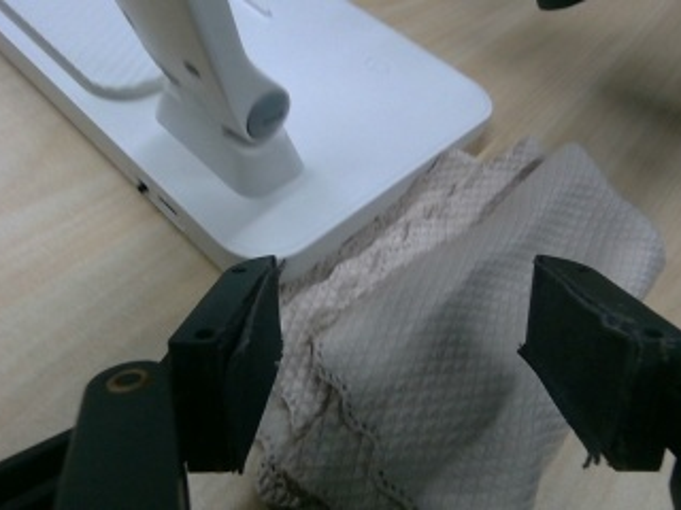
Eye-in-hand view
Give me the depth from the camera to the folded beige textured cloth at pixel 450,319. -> 11.6 centimetres
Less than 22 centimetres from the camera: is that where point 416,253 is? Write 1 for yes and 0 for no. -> 1
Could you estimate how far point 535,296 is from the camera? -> 9.2 centimetres
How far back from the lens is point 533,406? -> 10.4 centimetres
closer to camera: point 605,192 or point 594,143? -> Point 605,192
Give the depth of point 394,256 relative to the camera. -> 14.4 centimetres
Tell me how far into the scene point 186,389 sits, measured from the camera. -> 6.8 centimetres
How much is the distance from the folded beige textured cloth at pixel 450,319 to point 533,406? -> 2.8 centimetres
